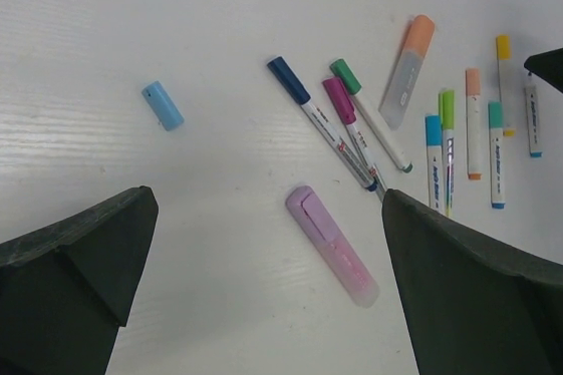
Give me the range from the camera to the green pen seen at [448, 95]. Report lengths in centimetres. About 39.8 centimeters from the camera.
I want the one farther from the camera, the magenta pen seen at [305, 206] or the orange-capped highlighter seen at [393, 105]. It's the orange-capped highlighter.
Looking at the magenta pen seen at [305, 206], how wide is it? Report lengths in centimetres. I'd estimate 2.3 centimeters.
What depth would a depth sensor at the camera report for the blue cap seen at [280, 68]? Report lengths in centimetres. I'd say 28.9 centimeters.
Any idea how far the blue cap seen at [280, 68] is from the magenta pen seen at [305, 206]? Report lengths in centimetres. I get 10.2 centimeters.
